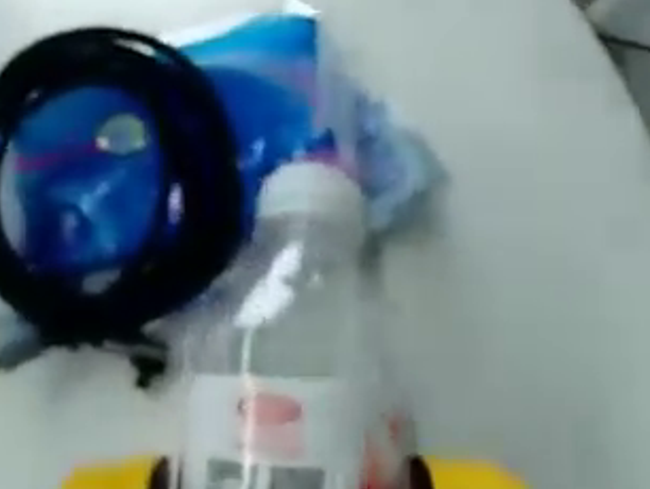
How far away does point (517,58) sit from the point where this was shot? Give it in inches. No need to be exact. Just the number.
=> 9
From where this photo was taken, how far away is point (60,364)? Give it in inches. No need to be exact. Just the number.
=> 6
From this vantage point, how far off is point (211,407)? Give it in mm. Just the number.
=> 96
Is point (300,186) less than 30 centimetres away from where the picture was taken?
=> Yes
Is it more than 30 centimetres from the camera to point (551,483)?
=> No
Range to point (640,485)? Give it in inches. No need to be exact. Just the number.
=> 5
